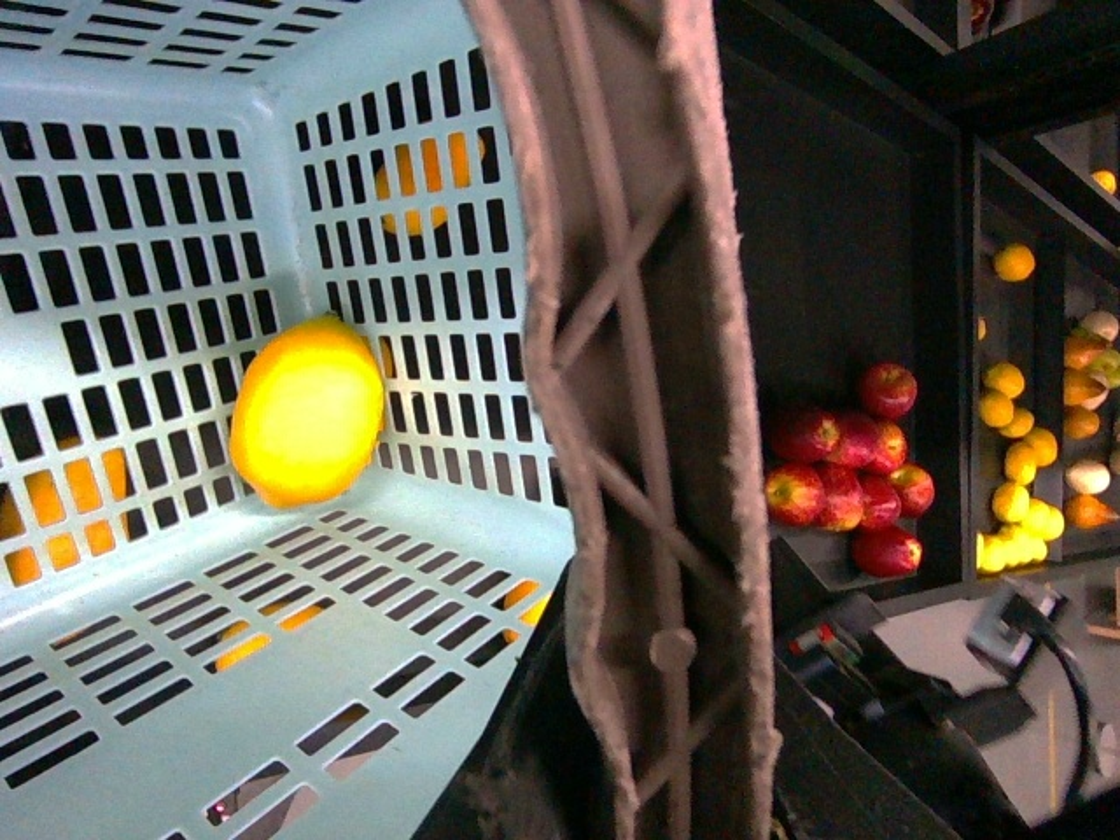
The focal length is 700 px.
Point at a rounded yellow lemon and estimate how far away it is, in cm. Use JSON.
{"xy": [310, 412], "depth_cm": 28.3}
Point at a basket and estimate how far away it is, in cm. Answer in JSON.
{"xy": [160, 685], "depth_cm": 23.5}
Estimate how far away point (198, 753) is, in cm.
20.8
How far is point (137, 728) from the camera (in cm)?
21.7
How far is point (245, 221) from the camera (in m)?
0.301
